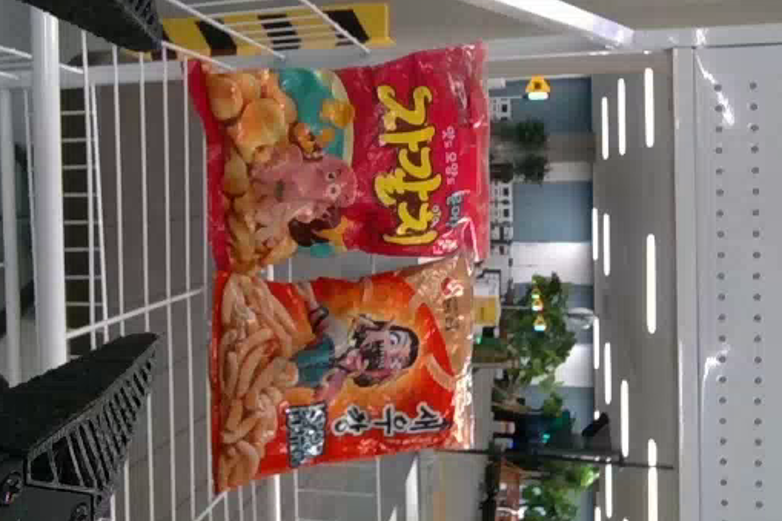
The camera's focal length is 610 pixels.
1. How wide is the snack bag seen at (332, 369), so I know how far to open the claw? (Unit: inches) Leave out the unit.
7.9
